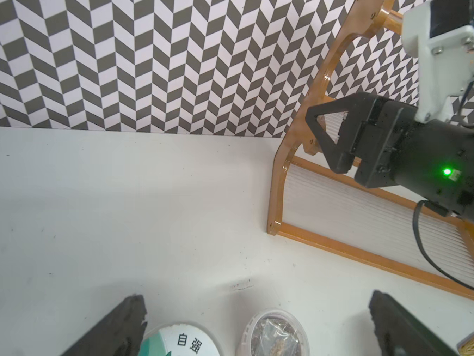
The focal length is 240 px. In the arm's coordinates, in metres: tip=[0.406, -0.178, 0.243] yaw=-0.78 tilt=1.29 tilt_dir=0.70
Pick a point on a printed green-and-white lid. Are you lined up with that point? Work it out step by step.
Printed green-and-white lid: at (179, 343)
Going straight down, the gripper lands: below the picture
Offset right in the picture ≈ -0.008 m
Offset up in the picture ≈ 0.010 m
Picture right, in the arm's axes = (cos(yaw), sin(yaw)) = (cos(-0.78), sin(-0.78)) = (0.711, -0.703)
Picture up, in the arm's axes = (-sin(yaw), cos(yaw)) = (0.703, 0.711)
Move = offset right × picture right + offset up × picture up = -0.008 × (0.711, -0.703) + 0.010 × (0.703, 0.711) = (0.001, 0.013) m
New position = tip + move = (0.406, -0.178) + (0.001, 0.013) = (0.407, -0.165) m
Distance to move = √(0.001² + 0.013²) = 0.013 m
Lined up (within 0.02 m)? 0.013 < 0.02, so yes
